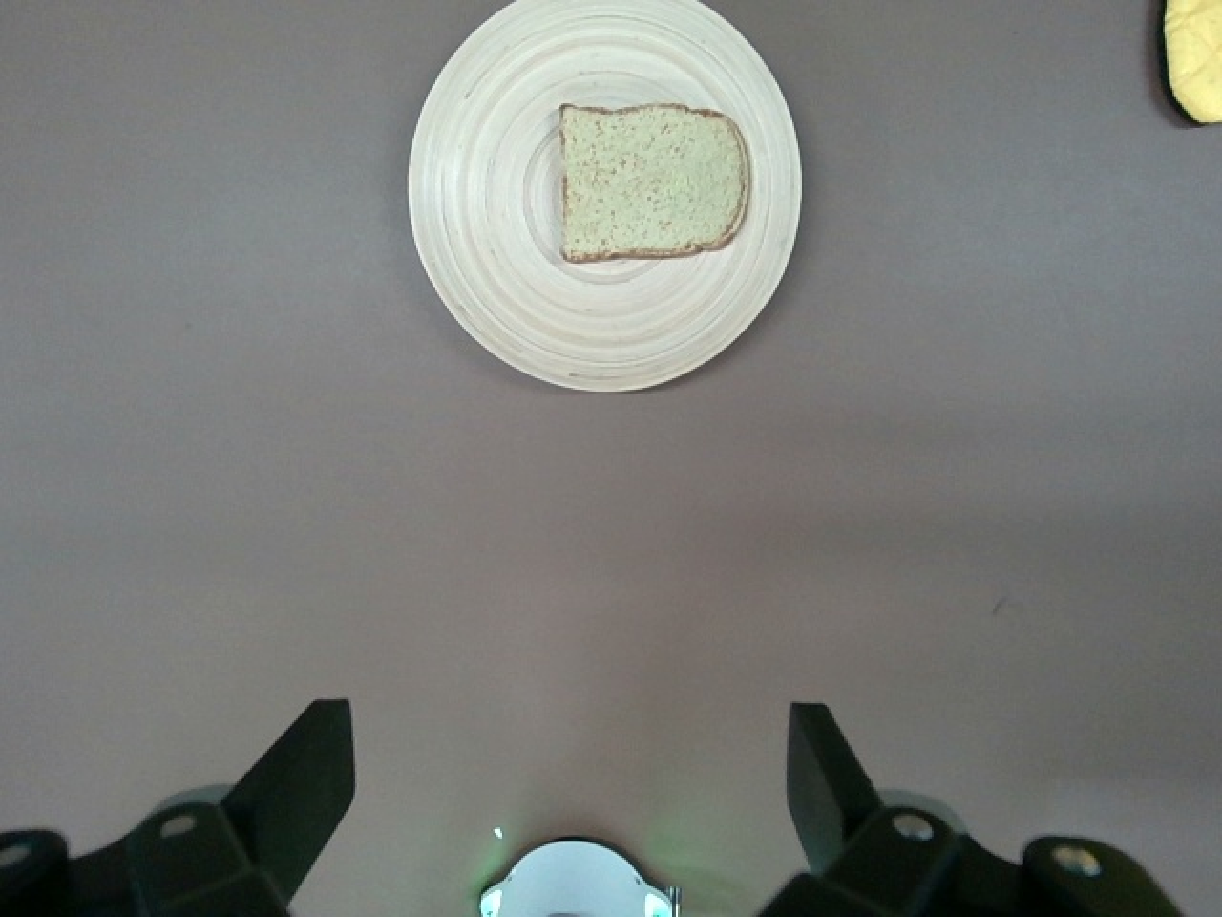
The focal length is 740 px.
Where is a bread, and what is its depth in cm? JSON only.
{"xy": [655, 172], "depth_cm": 57.6}
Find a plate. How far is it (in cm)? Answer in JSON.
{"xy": [613, 325], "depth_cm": 60.9}
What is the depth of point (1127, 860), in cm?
9.7
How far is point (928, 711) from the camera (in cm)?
68.5
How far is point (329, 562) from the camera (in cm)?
67.7
